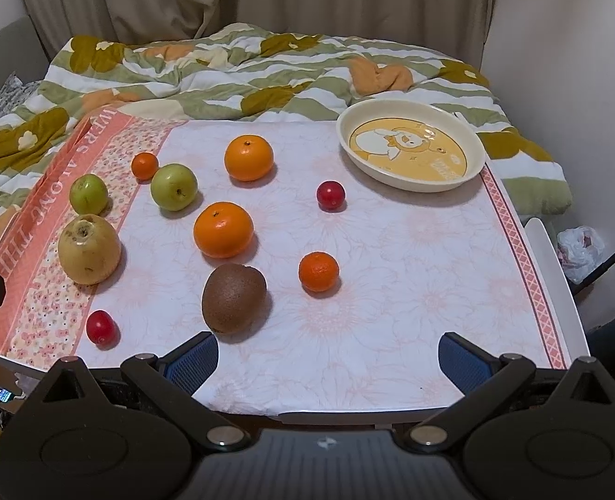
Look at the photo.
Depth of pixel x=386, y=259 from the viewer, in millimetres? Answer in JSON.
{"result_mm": 338}

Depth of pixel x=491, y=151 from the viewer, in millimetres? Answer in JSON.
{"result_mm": 618}

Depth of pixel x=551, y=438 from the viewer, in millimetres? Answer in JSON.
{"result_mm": 45}

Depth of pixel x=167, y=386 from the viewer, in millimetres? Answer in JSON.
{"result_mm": 74}

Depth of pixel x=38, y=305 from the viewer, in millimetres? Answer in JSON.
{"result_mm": 300}

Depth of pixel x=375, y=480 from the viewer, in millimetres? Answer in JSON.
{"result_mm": 45}

